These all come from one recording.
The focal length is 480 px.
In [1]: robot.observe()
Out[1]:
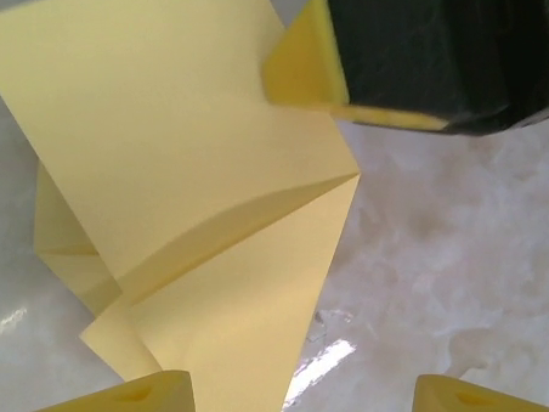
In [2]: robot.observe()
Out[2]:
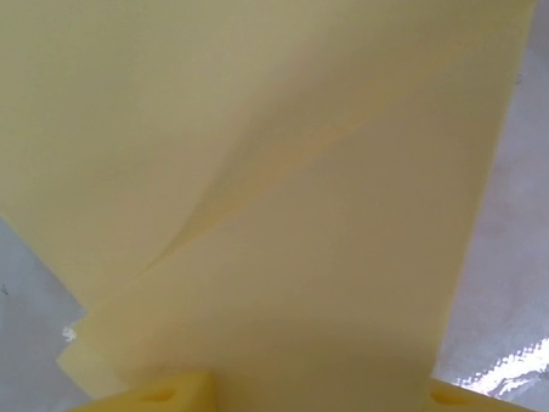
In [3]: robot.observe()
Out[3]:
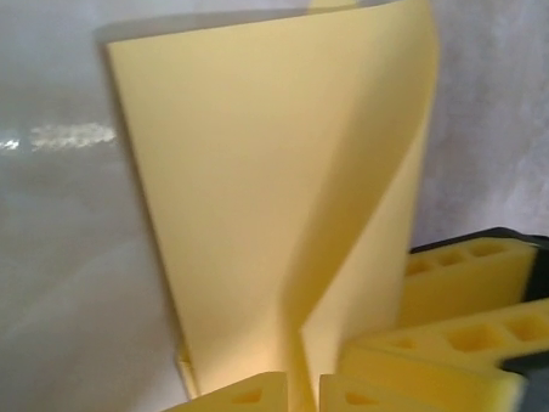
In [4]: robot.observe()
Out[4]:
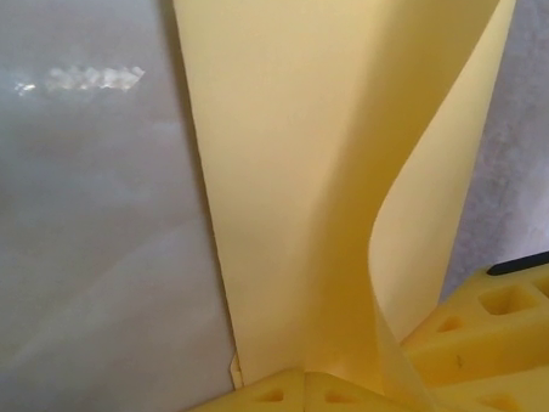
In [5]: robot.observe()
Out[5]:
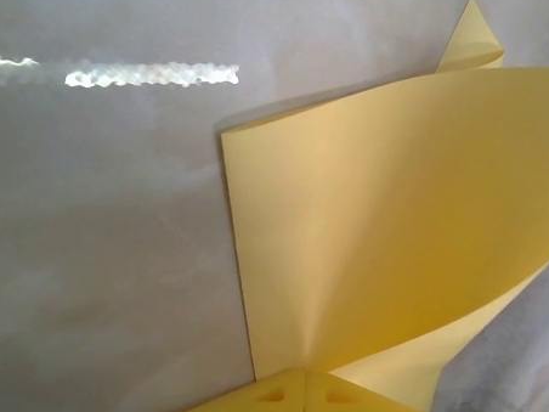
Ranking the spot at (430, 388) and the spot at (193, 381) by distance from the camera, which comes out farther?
spot at (430, 388)
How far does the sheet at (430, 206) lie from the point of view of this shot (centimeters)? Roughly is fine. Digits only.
9
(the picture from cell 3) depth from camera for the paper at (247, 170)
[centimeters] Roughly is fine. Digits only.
10
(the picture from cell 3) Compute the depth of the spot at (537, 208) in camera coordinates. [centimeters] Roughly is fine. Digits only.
30
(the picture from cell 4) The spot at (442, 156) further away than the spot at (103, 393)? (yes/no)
Yes
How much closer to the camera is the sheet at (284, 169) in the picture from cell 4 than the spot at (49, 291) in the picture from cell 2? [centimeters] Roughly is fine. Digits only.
5
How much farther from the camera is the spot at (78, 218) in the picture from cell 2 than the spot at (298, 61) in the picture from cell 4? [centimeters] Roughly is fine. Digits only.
4
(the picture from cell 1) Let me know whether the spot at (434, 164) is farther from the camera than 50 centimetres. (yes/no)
No
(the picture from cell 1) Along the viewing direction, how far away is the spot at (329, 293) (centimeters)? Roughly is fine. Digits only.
24
